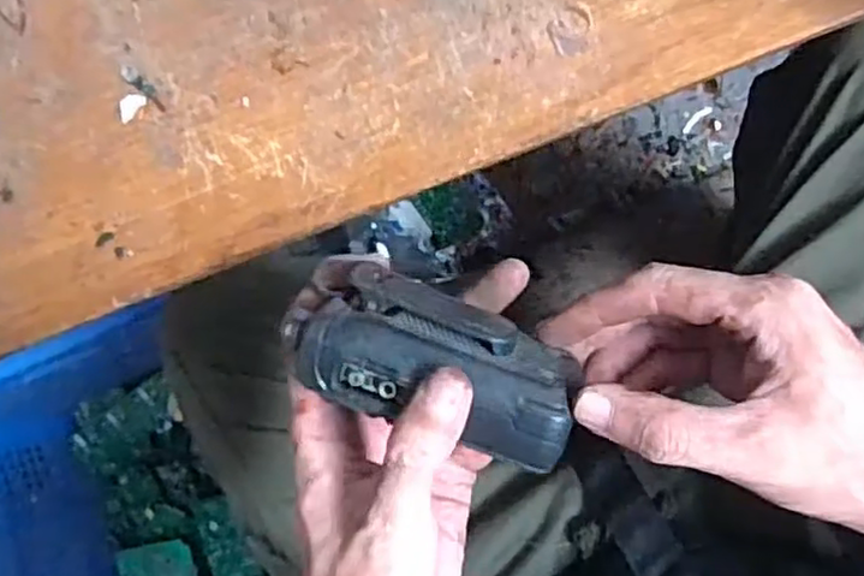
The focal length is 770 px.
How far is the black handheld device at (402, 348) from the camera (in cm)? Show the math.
Edges: (292, 311), (571, 429)
Real size ≈ 10.8 cm
Apparent size = √((571 - 292)² + (429 - 311)²) = 303 px
Distance from the camera = focal length · real size / apparent size = 770 · 10.8 / 303 = 27.4 cm
